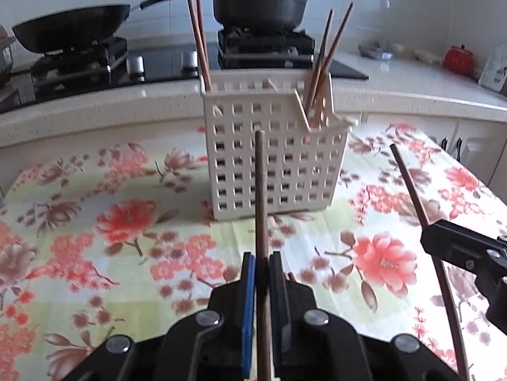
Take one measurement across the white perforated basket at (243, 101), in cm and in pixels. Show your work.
True size ≈ 14.1 cm
Opposite edges: (206, 146), (347, 134)
Size in the image = √((347 - 206)² + (146 - 134)²) = 142 px
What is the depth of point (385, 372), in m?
0.06
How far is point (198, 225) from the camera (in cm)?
31.9
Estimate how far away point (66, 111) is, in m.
0.36
